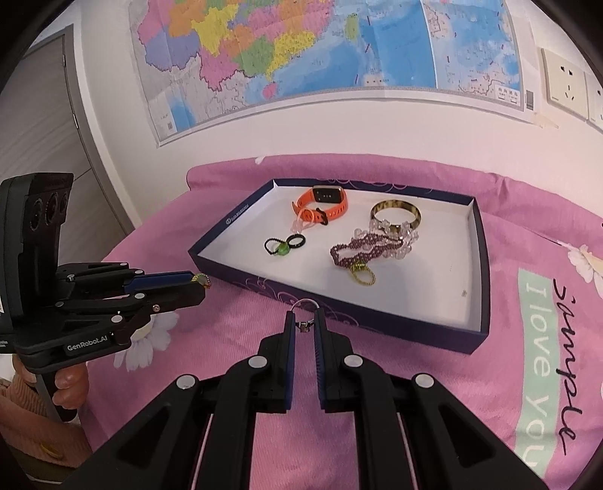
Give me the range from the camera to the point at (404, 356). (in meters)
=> ~0.144 meters
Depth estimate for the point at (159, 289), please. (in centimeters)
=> ~13.3 centimeters
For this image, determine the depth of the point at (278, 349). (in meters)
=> ~0.091 meters
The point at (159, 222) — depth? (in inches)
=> ~16.5 inches
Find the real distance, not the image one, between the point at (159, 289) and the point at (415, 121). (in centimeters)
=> ~36.2 centimeters
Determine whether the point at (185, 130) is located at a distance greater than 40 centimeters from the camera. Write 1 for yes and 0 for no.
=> 1
